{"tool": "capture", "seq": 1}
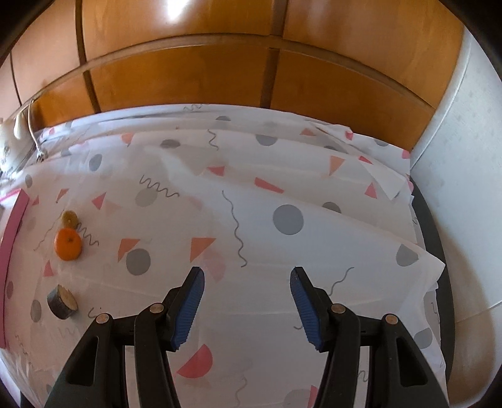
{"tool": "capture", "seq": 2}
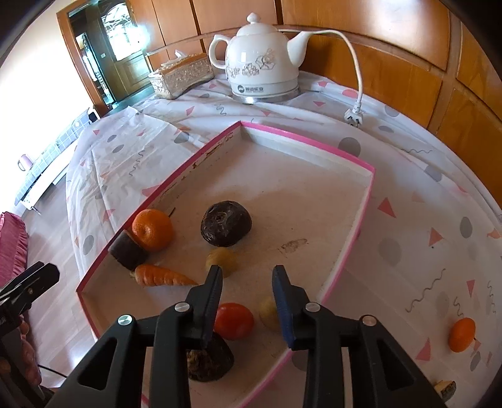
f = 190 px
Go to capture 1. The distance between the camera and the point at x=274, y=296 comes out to 6.6 in.
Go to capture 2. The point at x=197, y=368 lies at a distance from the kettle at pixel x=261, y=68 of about 16.2 in.
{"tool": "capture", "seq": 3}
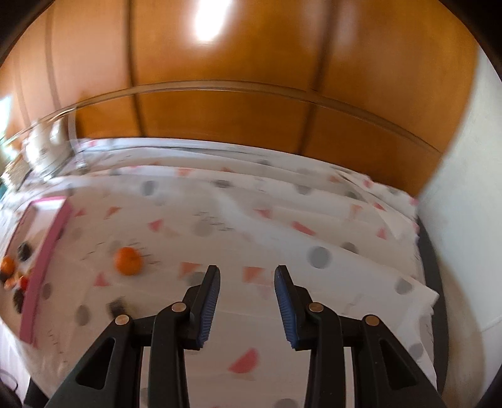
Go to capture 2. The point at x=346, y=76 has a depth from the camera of 11.0 in.
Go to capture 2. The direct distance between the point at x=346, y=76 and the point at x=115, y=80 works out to 173.4 in.
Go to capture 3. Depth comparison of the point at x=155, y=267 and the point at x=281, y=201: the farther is the point at x=281, y=201.
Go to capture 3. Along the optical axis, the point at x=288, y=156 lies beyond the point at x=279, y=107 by 2.6 in.
